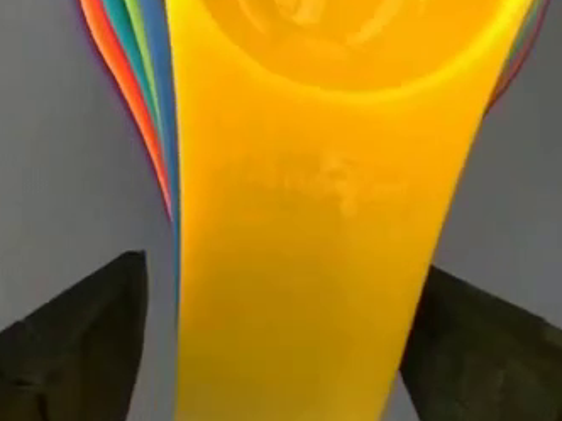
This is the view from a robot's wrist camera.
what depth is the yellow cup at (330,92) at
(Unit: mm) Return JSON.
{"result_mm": 67}

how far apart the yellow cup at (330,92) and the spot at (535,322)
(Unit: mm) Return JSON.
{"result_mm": 43}

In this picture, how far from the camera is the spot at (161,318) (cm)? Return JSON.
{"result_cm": 14.4}

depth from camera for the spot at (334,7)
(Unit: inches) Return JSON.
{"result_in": 3.0}

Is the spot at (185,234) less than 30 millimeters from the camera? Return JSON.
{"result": false}

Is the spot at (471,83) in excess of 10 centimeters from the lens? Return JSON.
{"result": false}

